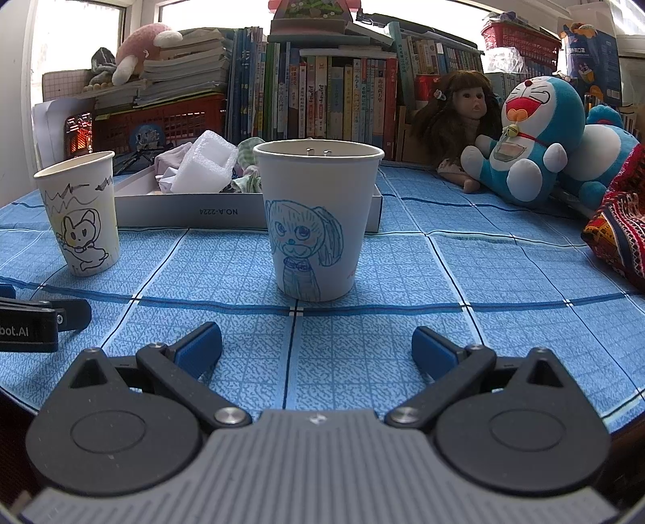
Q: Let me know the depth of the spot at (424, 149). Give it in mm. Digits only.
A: 550
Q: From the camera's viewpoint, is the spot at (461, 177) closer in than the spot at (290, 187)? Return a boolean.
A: False
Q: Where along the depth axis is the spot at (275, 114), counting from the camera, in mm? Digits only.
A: 589
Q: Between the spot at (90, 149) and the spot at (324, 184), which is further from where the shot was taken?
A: spot at (90, 149)
